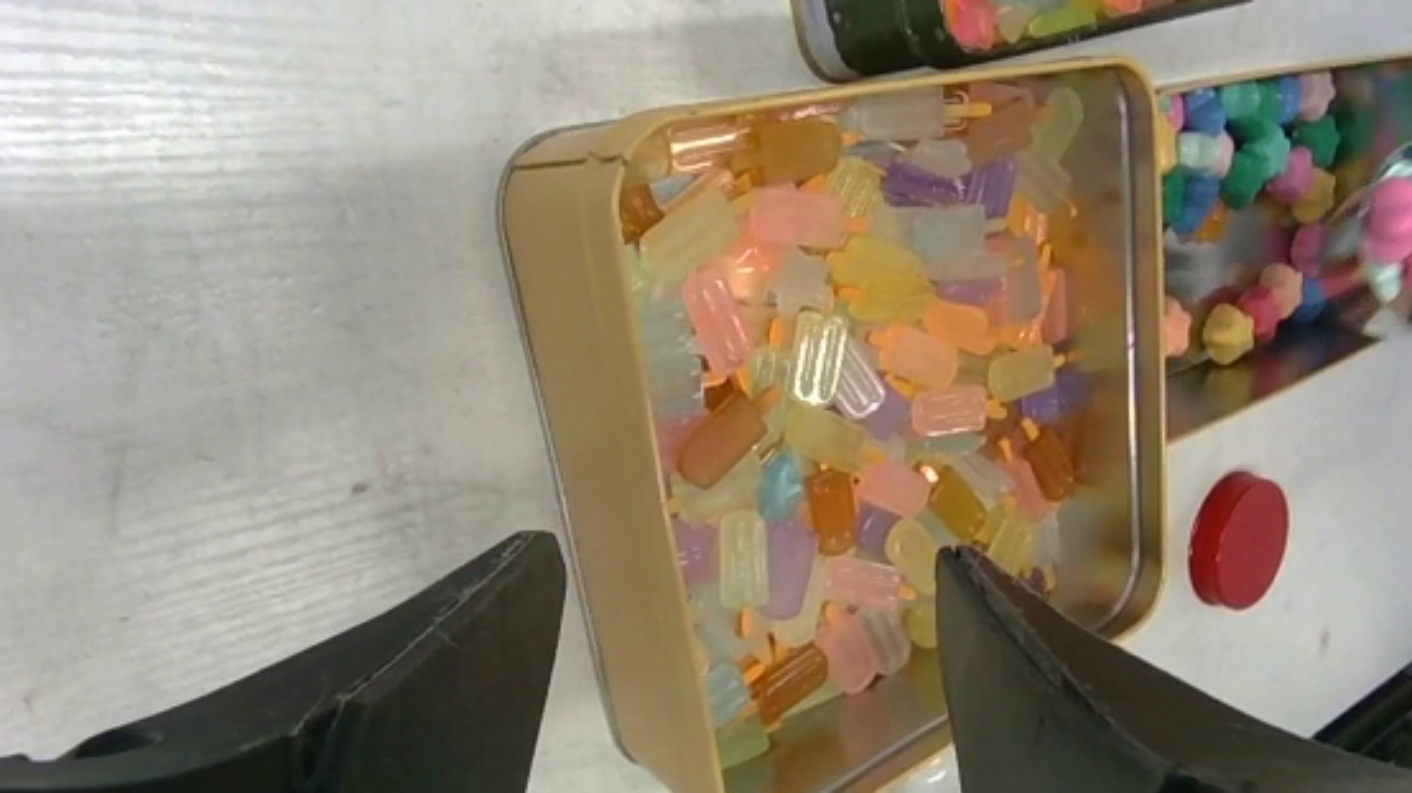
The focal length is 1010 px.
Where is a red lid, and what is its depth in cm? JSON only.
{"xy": [1239, 529], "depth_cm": 45.0}
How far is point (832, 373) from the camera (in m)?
0.29
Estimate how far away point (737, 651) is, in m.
0.29
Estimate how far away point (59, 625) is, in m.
0.20
